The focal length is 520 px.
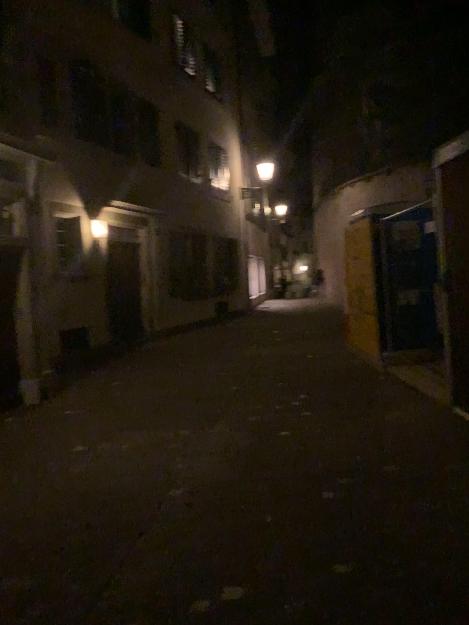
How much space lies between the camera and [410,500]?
3299 mm

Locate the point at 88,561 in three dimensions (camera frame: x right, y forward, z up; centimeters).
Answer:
(-80, 288, -141)

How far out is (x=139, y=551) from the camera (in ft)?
9.68

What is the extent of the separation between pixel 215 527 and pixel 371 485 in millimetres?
1127

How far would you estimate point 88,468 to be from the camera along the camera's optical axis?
4.16m

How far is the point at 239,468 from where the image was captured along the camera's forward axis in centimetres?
403

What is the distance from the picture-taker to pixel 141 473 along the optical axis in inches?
159

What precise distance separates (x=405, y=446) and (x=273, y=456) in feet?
3.50

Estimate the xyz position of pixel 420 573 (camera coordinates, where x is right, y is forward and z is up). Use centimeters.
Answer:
(91, 254, -131)

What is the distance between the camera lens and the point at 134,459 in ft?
14.3

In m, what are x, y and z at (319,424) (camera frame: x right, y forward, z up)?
(0.82, 4.98, -1.14)

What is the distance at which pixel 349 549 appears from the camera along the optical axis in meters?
2.81

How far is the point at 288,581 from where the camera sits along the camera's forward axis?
8.43 ft

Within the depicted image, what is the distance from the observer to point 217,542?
2.99 meters
